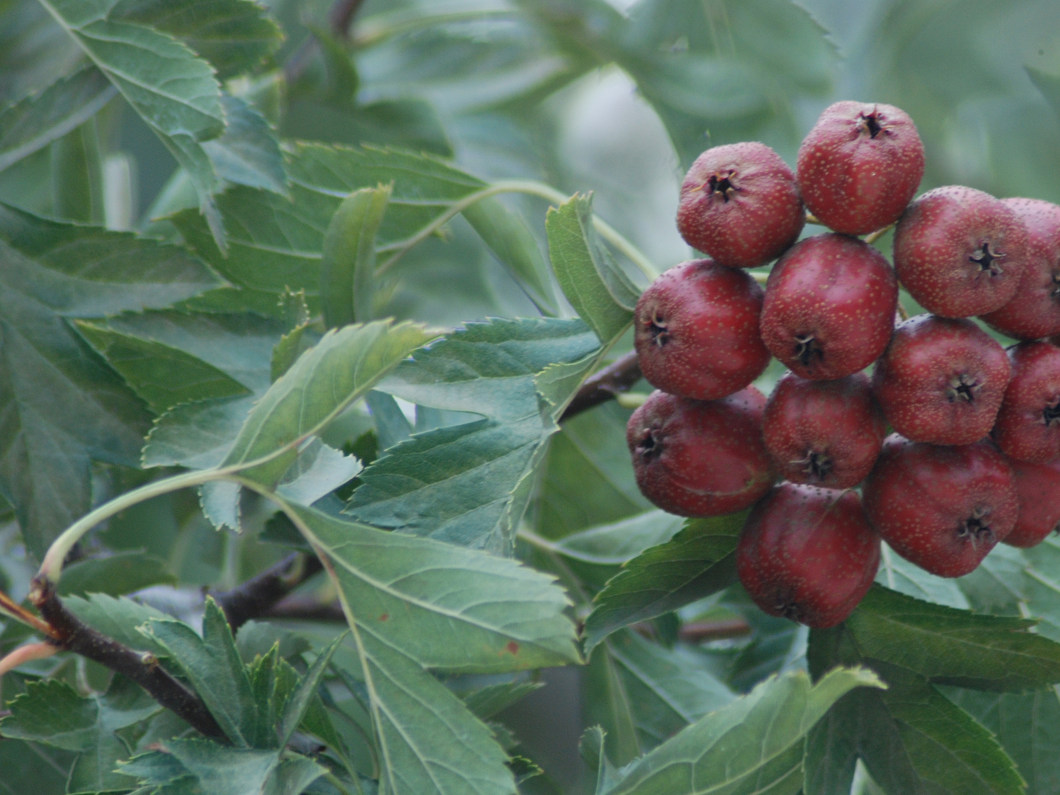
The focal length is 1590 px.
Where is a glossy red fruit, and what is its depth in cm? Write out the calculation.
Location: (941, 502)
Opposite edges: (864, 486), (1015, 518)
Size in pixels = √((1015 − 864)² + (518 − 486)²) = 154 px
True size ≈ 1.7 cm
Depth = focal length × true size ÷ size in pixels = 1590 × 1.7 ÷ 154 = 17.6 cm
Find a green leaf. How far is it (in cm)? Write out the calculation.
Location: (668, 576)
Opposite edges: (584, 631), (746, 516)
Size in pixels = √((746 − 584)² + (631 − 516)²) = 199 px
True size ≈ 2.3 cm
Depth = focal length × true size ÷ size in pixels = 1590 × 2.3 ÷ 199 = 18.4 cm
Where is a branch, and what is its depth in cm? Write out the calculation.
Location: (121, 660)
Opposite edges: (29, 594), (225, 735)
Size in pixels = √((225 − 29)² + (735 − 594)²) = 241 px
True size ≈ 2.6 cm
Depth = focal length × true size ÷ size in pixels = 1590 × 2.6 ÷ 241 = 17.2 cm
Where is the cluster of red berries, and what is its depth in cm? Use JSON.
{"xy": [924, 365], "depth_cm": 17.2}
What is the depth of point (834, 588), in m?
0.181
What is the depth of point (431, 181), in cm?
22.1
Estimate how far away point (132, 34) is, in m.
0.203
